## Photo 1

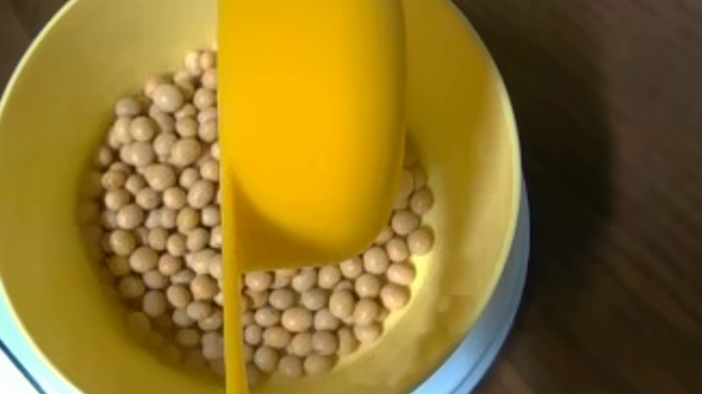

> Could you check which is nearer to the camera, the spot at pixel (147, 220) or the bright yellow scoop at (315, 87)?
the bright yellow scoop at (315, 87)
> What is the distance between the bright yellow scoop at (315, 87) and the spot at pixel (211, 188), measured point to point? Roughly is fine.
78 millimetres
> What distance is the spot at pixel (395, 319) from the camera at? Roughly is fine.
183 millimetres
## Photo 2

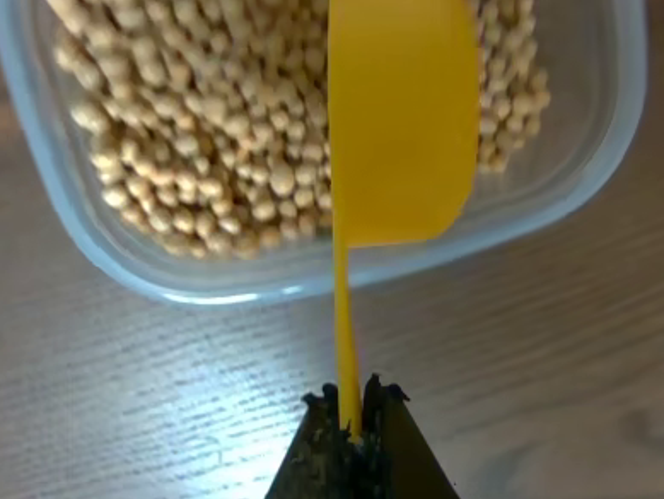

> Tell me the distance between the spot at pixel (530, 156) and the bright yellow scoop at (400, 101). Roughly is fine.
85 millimetres
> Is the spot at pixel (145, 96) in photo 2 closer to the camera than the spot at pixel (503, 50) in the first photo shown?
yes
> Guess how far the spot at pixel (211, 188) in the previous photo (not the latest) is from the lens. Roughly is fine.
178 millimetres
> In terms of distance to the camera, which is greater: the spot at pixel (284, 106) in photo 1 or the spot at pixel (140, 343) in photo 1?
the spot at pixel (140, 343) in photo 1
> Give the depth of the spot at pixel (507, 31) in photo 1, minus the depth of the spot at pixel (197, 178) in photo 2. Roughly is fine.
96 millimetres
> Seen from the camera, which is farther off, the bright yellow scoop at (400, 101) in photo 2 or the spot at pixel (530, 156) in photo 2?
the spot at pixel (530, 156) in photo 2
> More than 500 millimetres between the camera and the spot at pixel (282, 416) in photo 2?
no
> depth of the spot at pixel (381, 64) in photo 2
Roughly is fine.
102 millimetres
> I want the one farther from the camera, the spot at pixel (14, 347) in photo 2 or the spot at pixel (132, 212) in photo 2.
the spot at pixel (14, 347) in photo 2
